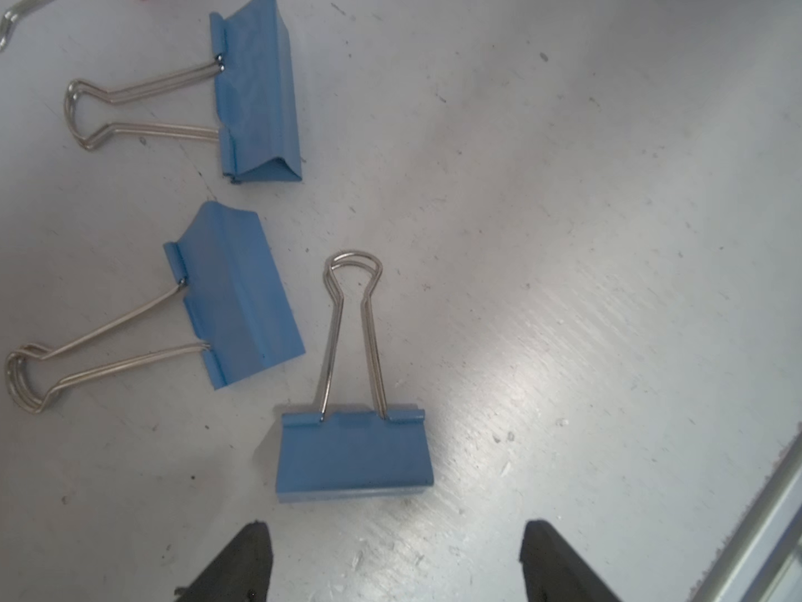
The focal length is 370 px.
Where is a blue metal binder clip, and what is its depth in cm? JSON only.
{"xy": [237, 306], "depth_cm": 11.7}
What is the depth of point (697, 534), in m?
0.145
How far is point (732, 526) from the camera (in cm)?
14.6
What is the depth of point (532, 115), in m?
0.141
